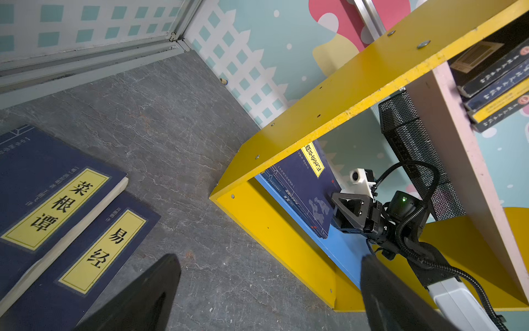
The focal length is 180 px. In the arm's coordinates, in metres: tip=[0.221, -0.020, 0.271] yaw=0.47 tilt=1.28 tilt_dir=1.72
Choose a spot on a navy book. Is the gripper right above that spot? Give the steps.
Navy book: at (303, 183)
Where the gripper would land: (114, 300)
Offset right in the picture ~ 0.195 m
Offset up in the picture ~ 0.169 m
Picture right, in the arm's axes = (cos(yaw), sin(yaw)) = (cos(0.47), sin(0.47)) = (0.892, 0.453)
Picture up, in the arm's axes = (-sin(yaw), cos(yaw)) = (-0.453, 0.892)
Move = offset right * picture right + offset up * picture up = 0.195 * (0.892, 0.453) + 0.169 * (-0.453, 0.892) = (0.097, 0.239) m
Target = tip + move = (0.221, -0.020) + (0.097, 0.239) = (0.318, 0.219) m
Distance to move = sqrt(0.097**2 + 0.239**2) = 0.258 m
Lined up (within 0.02 m)? 0.258 >= 0.02, so no
